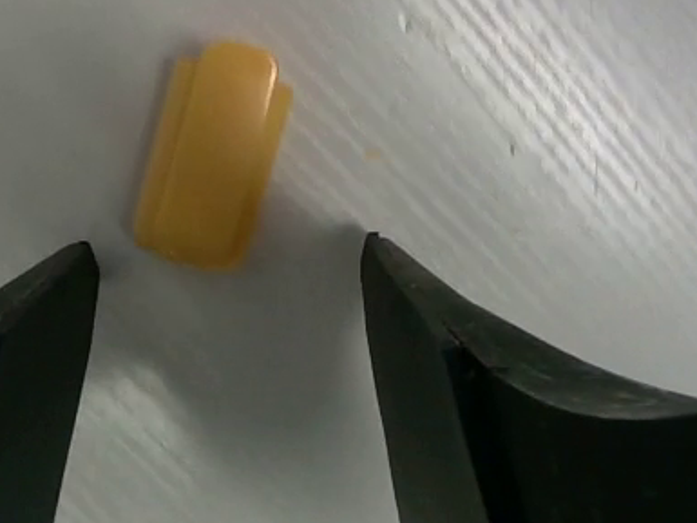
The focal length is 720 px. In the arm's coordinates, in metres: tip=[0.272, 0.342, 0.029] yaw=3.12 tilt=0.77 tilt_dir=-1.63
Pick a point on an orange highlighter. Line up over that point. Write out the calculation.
Orange highlighter: pixel (227, 100)
Going straight down, the gripper lands at: (228, 256)
Gap right in the picture ≈ 0.000 m
Gap up in the picture ≈ 0.033 m
Picture right, in the arm's axes = (cos(yaw), sin(yaw)) = (cos(3.12), sin(3.12)) = (-1.000, 0.022)
Picture up, in the arm's axes = (-sin(yaw), cos(yaw)) = (-0.022, -1.000)
Move = gap right × picture right + gap up × picture up = 0.000 × (-1.000, 0.022) + 0.033 × (-0.022, -1.000) = (-0.001, -0.033) m
Target = tip + move = (0.272, 0.342) + (-0.001, -0.033) = (0.271, 0.309) m
Distance to move = √((-0.001)² + (-0.033)²) = 0.033 m
Lined up before moving (within 0.02 m)? 0.033 ≥ 0.02, so no
